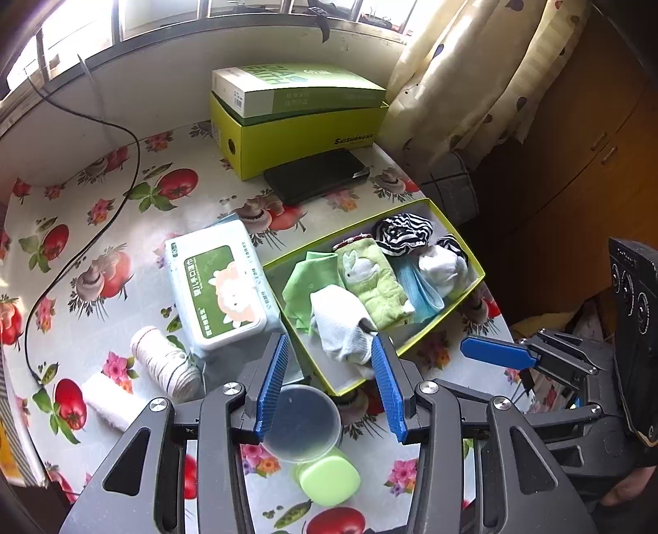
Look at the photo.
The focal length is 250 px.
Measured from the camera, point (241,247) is 9.0 in away.
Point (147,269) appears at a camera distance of 10.0 in.
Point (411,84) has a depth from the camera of 14.7 in.
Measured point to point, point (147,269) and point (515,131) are 42.1 in apart.
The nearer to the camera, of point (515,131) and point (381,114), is point (381,114).
